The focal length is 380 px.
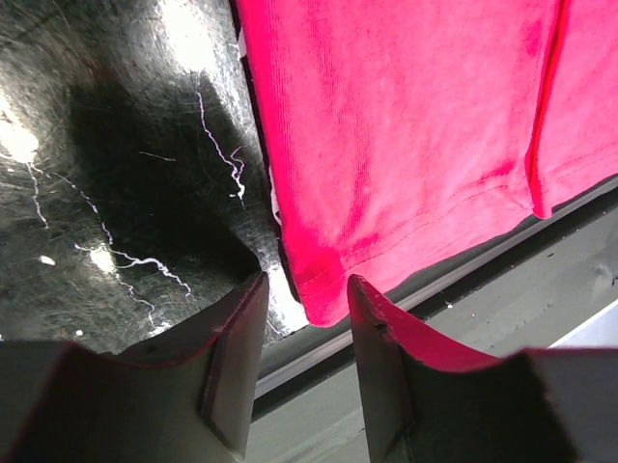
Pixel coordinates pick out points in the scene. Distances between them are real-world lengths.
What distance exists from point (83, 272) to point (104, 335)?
27 mm

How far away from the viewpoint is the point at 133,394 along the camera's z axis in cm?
4.9

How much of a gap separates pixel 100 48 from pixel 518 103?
158 millimetres

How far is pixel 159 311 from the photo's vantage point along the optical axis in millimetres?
138

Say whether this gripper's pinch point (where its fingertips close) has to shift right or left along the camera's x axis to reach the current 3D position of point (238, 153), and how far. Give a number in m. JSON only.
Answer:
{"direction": "left", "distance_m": 0.022}

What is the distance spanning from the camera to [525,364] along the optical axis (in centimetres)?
3.5

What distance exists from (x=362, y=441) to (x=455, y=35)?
0.236m

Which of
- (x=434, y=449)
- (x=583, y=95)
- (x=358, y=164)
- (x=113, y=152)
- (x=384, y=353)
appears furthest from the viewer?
(x=583, y=95)

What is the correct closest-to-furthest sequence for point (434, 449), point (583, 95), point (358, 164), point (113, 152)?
point (434, 449) → point (113, 152) → point (358, 164) → point (583, 95)

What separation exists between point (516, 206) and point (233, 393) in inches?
6.28

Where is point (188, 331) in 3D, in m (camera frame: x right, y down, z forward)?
(-0.028, 0.022, 0.087)

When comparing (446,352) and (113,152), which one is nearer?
(446,352)

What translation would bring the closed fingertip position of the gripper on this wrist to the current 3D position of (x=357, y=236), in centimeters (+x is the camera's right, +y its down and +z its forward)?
(2.1, -1.9, 0.6)

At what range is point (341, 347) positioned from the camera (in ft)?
0.685

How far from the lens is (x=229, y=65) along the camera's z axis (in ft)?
0.361

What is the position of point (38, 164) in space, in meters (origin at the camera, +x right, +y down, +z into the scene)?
(-0.073, -0.019, 0.100)

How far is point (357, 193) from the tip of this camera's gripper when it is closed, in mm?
41

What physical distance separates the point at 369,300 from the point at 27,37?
110 mm

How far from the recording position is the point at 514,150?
0.570 feet

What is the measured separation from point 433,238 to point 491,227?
0.040m

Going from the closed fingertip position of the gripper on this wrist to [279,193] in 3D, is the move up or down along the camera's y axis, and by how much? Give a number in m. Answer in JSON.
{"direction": "up", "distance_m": 0.034}

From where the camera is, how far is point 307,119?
123 mm

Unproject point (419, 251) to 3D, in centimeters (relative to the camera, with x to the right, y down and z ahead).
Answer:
(5.0, 0.8, 17.3)

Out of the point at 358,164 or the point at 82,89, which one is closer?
the point at 82,89

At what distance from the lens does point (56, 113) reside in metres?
0.097

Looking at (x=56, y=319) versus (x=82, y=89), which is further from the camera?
(x=56, y=319)

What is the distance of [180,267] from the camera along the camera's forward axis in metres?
0.133
